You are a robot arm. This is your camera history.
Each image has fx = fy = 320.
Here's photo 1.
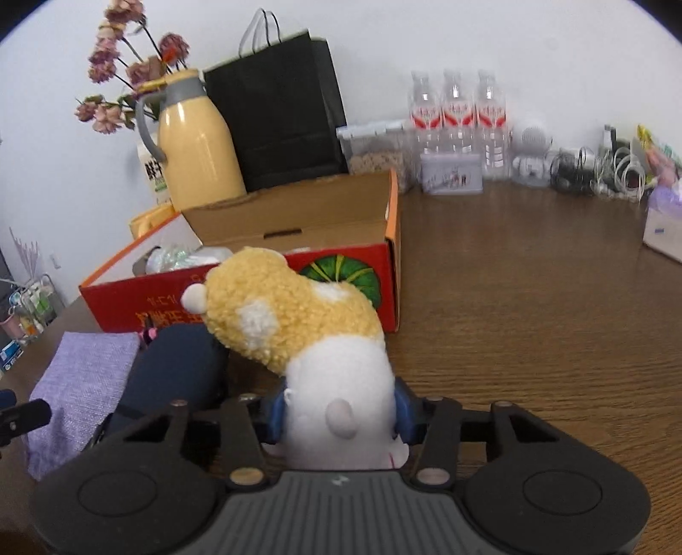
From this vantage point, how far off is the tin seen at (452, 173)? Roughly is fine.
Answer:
Roughly 46 centimeters.
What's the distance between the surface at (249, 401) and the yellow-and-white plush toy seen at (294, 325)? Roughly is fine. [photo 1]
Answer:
Roughly 5 centimeters.
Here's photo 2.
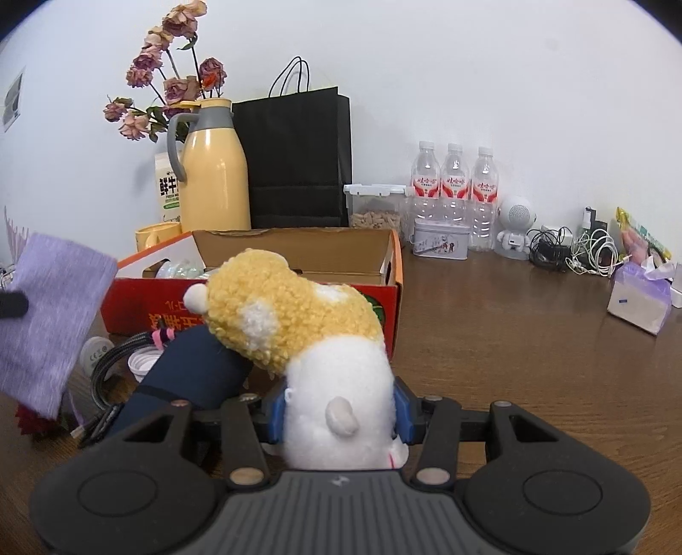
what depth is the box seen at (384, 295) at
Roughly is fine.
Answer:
Roughly 23 centimeters.
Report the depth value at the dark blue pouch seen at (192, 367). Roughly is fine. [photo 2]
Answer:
Roughly 18 centimeters.
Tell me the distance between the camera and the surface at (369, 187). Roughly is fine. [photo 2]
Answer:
Roughly 54 centimeters.
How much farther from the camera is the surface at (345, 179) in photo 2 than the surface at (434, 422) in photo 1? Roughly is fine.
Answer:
52 centimeters.
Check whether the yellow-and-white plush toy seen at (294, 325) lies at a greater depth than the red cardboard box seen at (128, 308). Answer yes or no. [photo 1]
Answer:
No.
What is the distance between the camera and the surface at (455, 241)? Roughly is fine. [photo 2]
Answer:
Roughly 55 centimeters.
